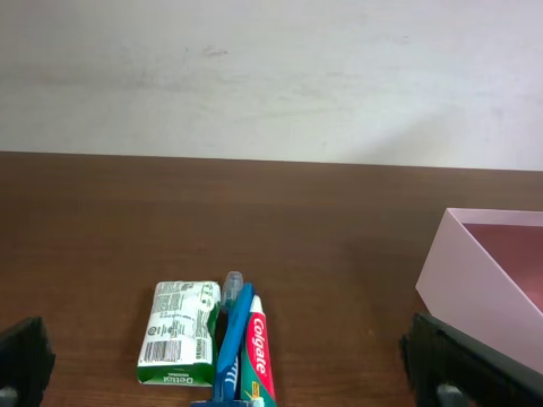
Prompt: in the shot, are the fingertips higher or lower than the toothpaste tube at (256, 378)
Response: The fingertips are higher in the shot.

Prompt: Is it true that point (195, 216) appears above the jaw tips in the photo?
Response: Yes.

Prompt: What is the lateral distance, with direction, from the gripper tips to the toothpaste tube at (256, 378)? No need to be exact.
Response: About 2 centimetres right.

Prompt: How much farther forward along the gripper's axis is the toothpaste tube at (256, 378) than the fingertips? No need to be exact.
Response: 10 centimetres more.

